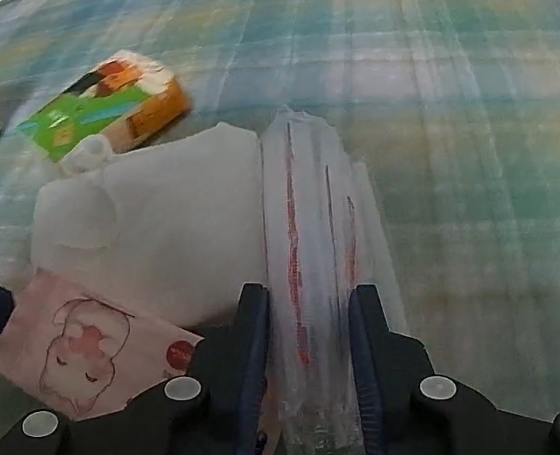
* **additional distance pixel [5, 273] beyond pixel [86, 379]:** 2.3 in
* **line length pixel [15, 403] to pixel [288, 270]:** 4.4 in
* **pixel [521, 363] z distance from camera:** 4.7 in
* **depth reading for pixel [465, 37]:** 8.6 in
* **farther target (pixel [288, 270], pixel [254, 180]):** pixel [254, 180]
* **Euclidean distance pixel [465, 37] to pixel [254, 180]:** 6.1 in
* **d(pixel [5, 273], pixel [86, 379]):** 3.5 in
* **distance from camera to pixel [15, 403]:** 5.4 in
